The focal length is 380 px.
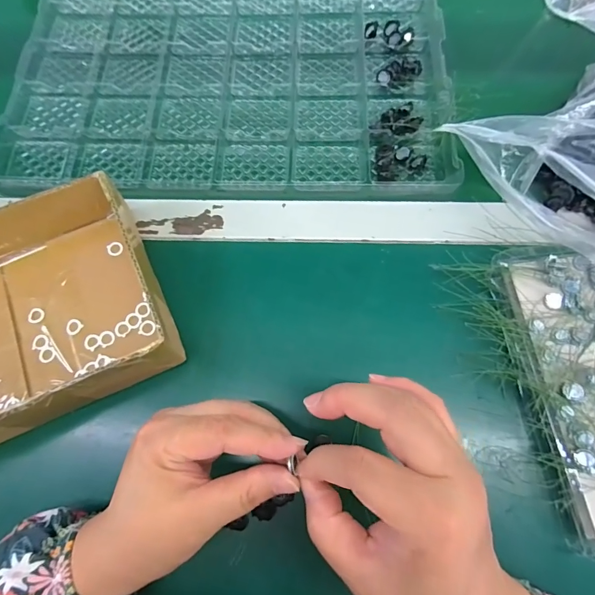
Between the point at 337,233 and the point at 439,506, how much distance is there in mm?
234

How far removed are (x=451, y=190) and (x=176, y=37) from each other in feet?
1.153

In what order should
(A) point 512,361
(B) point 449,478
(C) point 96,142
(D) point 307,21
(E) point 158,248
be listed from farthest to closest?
(D) point 307,21
(C) point 96,142
(E) point 158,248
(A) point 512,361
(B) point 449,478

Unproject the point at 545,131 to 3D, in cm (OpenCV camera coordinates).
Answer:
(18.2, -12.3, 28.5)

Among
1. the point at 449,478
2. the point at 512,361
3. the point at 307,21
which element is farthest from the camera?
the point at 307,21

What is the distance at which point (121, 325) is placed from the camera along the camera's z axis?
30.1 centimetres

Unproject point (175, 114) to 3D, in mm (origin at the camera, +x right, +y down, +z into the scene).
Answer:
(-128, -191, 387)

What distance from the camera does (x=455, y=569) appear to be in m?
0.146

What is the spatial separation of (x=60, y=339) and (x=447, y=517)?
299mm

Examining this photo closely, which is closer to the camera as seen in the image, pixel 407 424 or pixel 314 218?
pixel 407 424

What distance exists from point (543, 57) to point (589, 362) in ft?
1.186

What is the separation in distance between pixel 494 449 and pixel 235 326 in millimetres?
215

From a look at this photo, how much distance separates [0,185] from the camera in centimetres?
35.5

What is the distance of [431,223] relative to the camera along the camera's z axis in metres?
0.336

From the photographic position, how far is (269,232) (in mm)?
337

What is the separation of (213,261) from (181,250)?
31mm

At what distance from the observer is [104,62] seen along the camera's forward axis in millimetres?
412

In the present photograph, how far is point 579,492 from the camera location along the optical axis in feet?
0.825

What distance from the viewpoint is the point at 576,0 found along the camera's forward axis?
0.413 metres

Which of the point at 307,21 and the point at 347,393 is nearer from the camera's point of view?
the point at 347,393

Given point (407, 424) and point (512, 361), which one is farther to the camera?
point (512, 361)

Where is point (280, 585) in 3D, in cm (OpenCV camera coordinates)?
(-1.2, 19.7, 26.0)

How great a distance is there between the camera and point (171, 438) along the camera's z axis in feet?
0.600
